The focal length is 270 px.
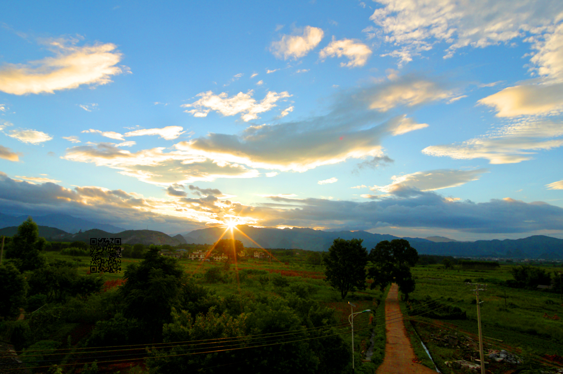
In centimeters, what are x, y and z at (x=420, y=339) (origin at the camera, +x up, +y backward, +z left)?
(-1813, -3192, -1649)

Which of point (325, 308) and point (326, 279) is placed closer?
point (325, 308)

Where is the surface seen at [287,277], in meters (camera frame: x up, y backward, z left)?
(-21.74, -64.06, -1.45)

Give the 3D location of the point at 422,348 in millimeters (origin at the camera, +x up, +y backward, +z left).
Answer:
(-17231, -28500, -15018)

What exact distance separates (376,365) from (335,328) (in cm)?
452

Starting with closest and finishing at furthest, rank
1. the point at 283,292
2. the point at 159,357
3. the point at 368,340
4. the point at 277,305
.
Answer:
the point at 159,357 → the point at 277,305 → the point at 368,340 → the point at 283,292

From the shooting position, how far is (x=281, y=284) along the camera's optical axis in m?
51.8

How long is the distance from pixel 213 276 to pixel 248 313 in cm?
4115

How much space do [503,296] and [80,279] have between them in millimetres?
79647

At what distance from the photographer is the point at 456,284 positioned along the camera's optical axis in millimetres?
71125

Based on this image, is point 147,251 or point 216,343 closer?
point 216,343

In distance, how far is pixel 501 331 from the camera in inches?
1377

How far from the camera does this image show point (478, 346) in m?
28.9

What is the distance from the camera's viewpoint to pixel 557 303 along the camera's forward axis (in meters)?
54.2

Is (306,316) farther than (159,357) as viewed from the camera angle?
Yes

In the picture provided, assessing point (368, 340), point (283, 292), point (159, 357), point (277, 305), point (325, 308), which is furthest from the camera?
point (283, 292)

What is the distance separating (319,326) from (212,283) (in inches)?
1572

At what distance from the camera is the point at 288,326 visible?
65.1ft

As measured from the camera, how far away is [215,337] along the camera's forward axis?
1831cm

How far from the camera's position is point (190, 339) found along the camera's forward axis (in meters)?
18.2

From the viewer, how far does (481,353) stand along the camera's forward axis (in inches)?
834

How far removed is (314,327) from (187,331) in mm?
11438

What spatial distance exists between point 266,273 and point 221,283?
47.1 ft
